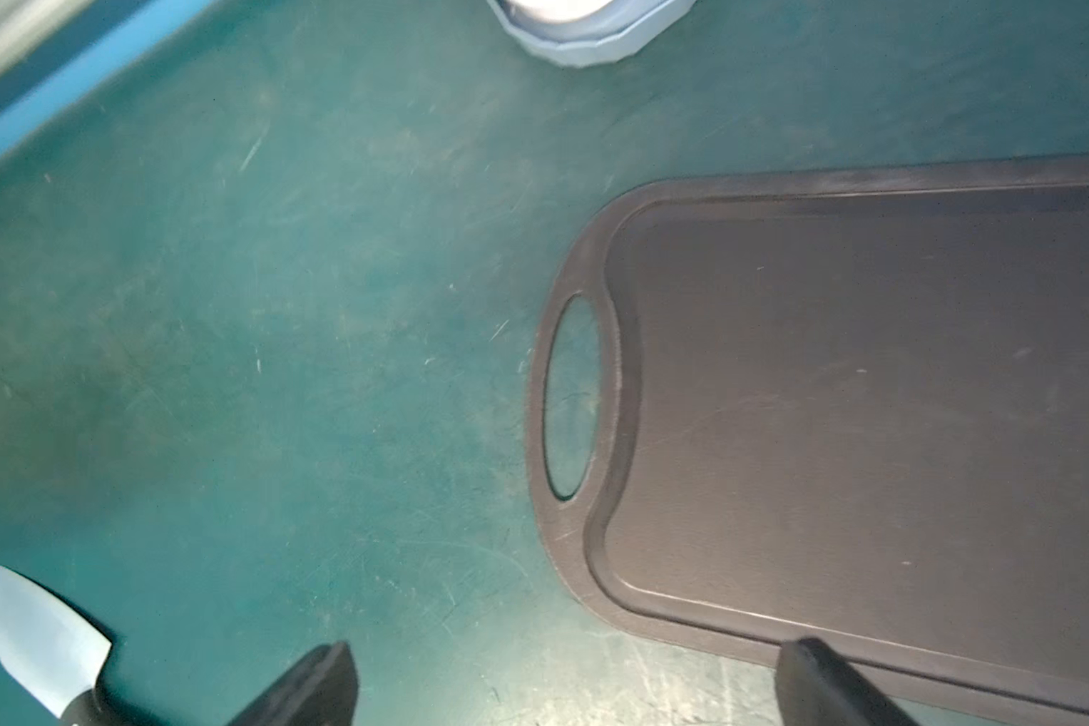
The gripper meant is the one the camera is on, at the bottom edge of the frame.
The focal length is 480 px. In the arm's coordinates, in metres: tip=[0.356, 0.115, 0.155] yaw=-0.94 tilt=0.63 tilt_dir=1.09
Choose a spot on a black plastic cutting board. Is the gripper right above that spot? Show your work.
Black plastic cutting board: pixel (914, 458)
Spot straight below the gripper: (654, 564)
Gap right in the picture ≈ 0.107 m
Gap up in the picture ≈ 0.047 m
Picture right, in the arm's axes = (cos(yaw), sin(yaw)) = (cos(-0.94), sin(-0.94)) = (0.590, -0.808)
Picture up, in the arm's axes = (-sin(yaw), cos(yaw)) = (0.808, 0.590)
Move = gap right × picture right + gap up × picture up = 0.107 × (0.590, -0.808) + 0.047 × (0.808, 0.590) = (0.101, -0.059) m
New position = tip + move = (0.356, 0.115) + (0.101, -0.059) = (0.457, 0.056) m
Length of the move = √(0.101² + (-0.059)²) = 0.117 m
Lined up (within 0.02 m)? 0.117 ≥ 0.02, so no
